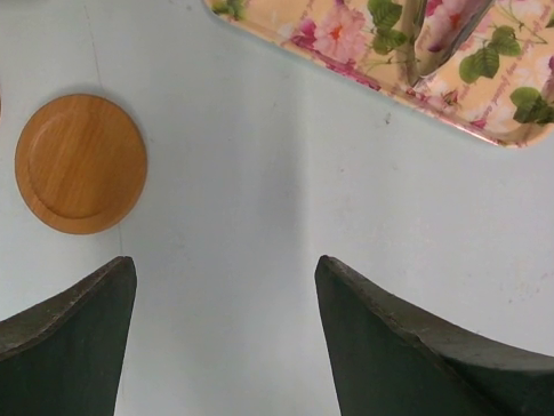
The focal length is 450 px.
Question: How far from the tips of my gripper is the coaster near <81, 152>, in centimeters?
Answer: 17.3

